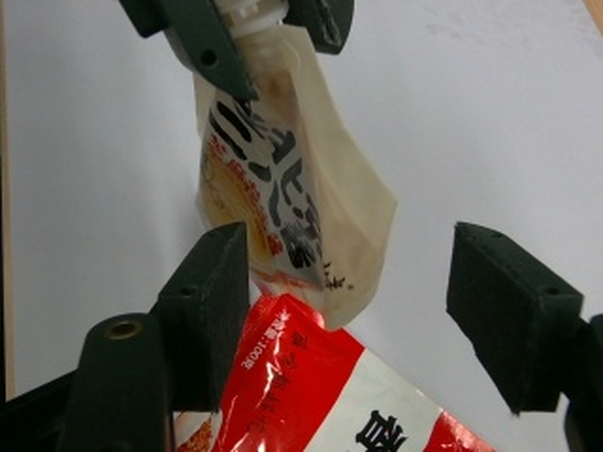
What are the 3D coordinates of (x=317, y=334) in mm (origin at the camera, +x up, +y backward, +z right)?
(-60, -227, 9)

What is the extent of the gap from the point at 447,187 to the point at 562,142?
121 mm

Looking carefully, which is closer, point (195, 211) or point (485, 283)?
point (485, 283)

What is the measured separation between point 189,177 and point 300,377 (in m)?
0.14

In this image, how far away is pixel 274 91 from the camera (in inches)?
3.86

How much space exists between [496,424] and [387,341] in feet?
0.26

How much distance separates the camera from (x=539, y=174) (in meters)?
0.31

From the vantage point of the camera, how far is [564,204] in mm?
302

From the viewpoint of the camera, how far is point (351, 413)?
0.708 feet

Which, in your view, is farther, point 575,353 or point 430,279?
point 430,279

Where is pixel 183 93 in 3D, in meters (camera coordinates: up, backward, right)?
(0.090, -0.281, -0.080)

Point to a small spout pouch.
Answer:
[293,208]

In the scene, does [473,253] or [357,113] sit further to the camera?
[357,113]

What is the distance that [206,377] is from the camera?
0.233 ft

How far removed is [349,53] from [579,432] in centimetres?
30.6

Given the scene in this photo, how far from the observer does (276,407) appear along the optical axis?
0.678ft

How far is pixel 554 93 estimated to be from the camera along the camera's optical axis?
1.122 feet

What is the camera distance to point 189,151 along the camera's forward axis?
0.873 feet
